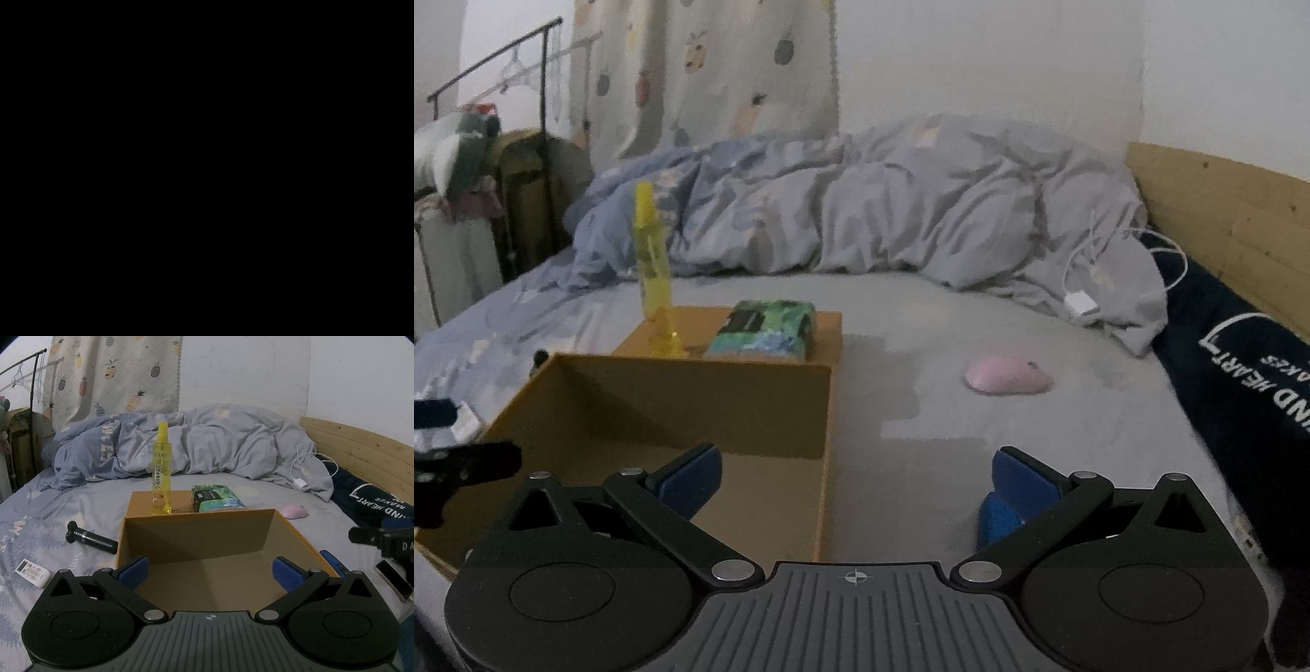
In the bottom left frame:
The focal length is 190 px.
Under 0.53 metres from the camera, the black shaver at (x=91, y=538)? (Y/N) Y
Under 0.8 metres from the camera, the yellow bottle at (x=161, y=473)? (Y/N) Y
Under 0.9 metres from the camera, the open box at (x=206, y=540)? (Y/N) Y
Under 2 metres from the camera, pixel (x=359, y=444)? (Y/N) Y
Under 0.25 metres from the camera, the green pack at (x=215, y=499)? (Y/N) N
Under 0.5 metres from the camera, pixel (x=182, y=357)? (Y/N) N
